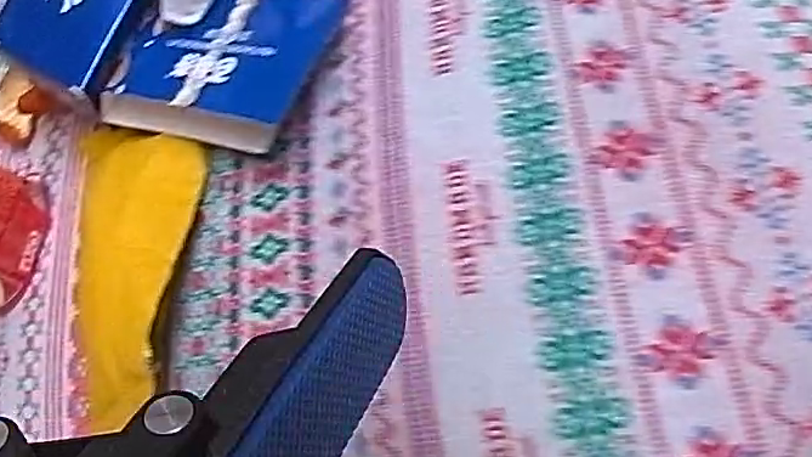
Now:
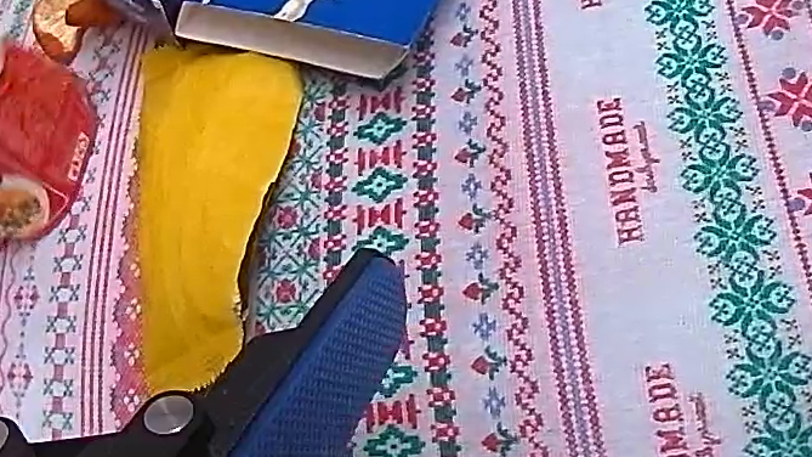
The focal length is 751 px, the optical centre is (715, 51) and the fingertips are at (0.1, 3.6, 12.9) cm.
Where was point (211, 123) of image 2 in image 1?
[132, 199]
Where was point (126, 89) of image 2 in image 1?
[72, 169]
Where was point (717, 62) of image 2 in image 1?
[553, 119]
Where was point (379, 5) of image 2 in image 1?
[257, 87]
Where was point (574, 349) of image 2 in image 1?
[422, 394]
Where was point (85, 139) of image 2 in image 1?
[40, 218]
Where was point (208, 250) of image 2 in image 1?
[130, 314]
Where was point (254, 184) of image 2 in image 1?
[164, 253]
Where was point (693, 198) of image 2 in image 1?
[526, 252]
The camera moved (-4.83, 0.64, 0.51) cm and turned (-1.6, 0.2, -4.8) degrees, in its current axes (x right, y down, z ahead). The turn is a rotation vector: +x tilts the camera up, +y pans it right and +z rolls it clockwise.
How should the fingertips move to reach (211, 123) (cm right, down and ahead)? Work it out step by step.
Same point in image 1: (132, 199)
Lens distortion: too large to triangulate
Depth by eye: about 18.2 cm
Right of the camera: about -14.7 cm
Down from the camera: about 2.1 cm
From the fingertips = (right, down, depth) - fingertips = (-14.7, 2.1, 18.2) - (0.1, 3.6, 12.9) = (-14.8, -1.5, 5.3) cm
Between the fingers? no
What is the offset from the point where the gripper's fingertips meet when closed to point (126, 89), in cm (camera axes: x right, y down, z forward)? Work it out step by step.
Same point in image 1: (72, 169)
Lens distortion: too large to triangulate
Depth by eye: about 21.5 cm
Right of the camera: about -21.9 cm
Down from the camera: about 1.4 cm
From the fingertips = (right, down, depth) - fingertips = (-21.9, 1.4, 21.5) - (0.1, 3.6, 12.9) = (-22.0, -2.2, 8.6) cm
Between the fingers? no
